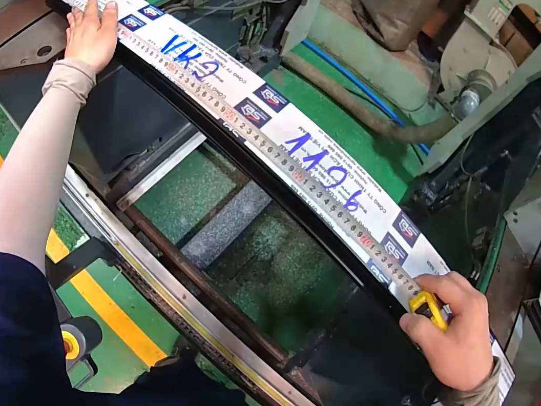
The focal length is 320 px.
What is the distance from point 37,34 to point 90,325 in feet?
1.924

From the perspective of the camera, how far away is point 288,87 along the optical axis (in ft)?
6.734

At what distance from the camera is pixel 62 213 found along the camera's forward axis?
1.389m

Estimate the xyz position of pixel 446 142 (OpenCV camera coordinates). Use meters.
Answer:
(0.843, -0.269, 1.299)

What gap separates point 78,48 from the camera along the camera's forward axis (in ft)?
1.033

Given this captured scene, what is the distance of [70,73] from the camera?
0.300 metres

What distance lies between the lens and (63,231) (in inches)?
54.02

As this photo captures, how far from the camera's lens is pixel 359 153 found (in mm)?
2031

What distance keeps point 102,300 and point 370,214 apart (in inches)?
55.82

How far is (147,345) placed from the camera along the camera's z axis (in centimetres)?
132.2

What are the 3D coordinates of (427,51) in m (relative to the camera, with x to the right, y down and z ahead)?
(1.380, -1.208, 2.175)

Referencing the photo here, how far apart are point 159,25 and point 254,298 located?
1.336 metres

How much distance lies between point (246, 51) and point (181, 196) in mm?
825

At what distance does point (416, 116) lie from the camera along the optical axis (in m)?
2.312

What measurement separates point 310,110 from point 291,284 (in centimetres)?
112.7

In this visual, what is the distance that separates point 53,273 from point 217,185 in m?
1.080

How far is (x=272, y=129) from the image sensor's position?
0.386 m

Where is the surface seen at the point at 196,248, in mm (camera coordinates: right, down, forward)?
(-326, 203, 1362)
